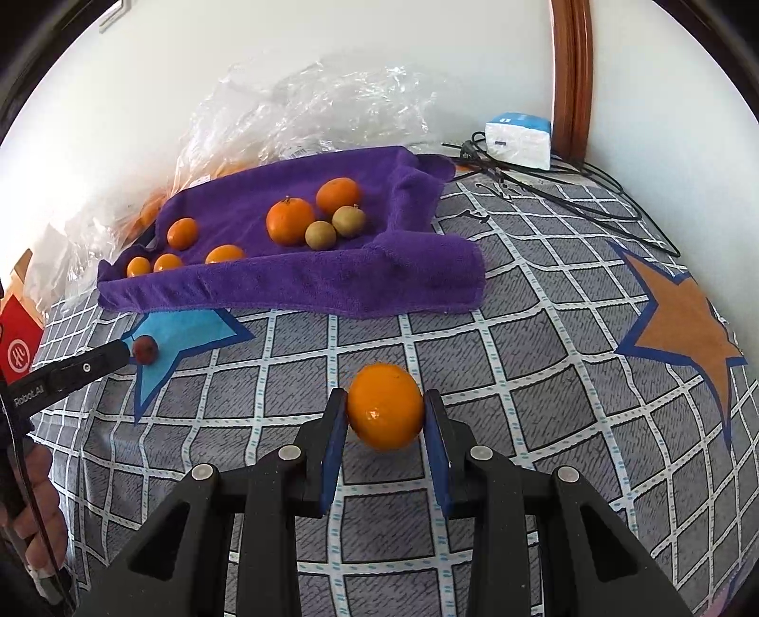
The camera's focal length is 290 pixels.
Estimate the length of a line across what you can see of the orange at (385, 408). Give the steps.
Actual size ≈ 3.5 cm
Edge pixels: (385, 363), (385, 451)
Size in pixels = 451 − 363 = 88 px
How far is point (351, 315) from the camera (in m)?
0.177
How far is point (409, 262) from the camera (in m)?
0.156
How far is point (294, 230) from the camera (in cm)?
21.5
